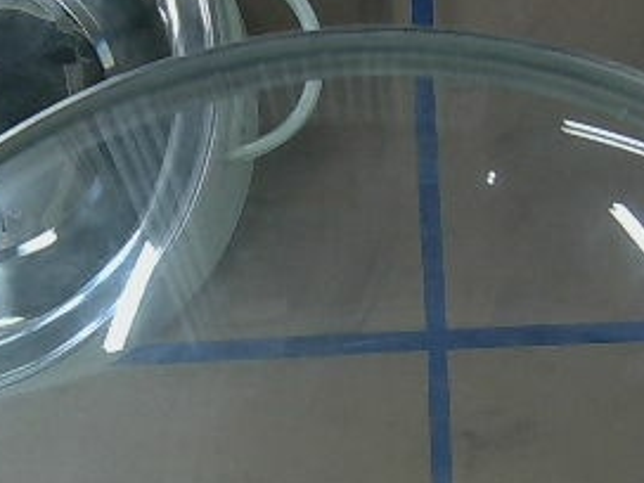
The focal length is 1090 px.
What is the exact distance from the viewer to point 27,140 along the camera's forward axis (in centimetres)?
20.9

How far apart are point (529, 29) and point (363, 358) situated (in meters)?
0.173

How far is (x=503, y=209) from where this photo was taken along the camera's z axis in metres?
0.479

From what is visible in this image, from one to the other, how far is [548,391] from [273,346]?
128 millimetres

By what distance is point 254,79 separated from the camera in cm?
20.9

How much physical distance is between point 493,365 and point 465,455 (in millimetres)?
45

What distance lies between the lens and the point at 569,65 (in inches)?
8.15

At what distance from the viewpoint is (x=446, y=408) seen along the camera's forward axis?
0.508 metres

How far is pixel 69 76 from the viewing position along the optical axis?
489 millimetres

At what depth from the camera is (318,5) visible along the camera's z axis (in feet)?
1.728

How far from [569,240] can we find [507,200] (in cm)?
3.5

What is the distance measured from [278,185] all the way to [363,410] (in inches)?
4.41

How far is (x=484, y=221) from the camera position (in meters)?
0.481

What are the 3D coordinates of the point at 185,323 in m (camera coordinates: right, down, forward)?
(-0.065, 0.039, 0.522)

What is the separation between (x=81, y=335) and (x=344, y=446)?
0.192m

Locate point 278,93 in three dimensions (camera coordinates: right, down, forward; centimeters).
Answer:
(-0.8, -2.8, 21.2)

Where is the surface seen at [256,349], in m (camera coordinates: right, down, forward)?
(-0.030, 0.050, 0.500)

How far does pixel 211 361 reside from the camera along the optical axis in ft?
1.679
